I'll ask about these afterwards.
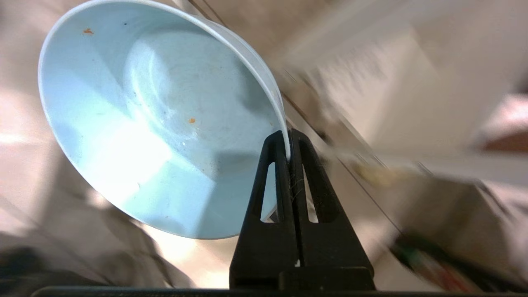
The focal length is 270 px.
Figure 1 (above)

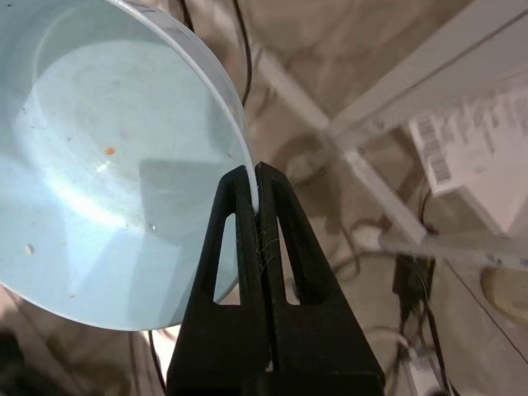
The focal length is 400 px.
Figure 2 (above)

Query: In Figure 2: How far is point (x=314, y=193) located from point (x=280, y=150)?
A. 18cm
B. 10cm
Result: B.
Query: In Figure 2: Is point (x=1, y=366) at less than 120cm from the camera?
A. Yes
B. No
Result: A.
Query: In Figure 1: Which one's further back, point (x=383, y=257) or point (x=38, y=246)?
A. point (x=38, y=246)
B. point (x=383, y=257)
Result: B.
